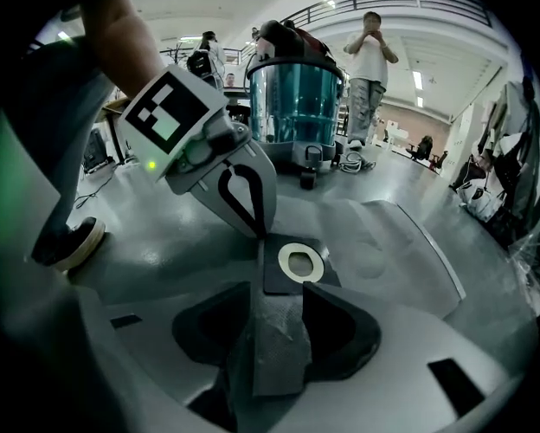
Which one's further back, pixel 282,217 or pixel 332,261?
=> pixel 282,217
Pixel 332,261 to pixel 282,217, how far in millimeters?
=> 102 mm
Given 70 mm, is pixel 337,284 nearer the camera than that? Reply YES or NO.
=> NO
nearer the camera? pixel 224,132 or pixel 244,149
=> pixel 224,132
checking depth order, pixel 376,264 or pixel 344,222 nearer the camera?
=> pixel 376,264
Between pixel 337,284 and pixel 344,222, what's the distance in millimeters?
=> 118 mm
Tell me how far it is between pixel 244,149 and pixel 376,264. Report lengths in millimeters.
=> 226 mm
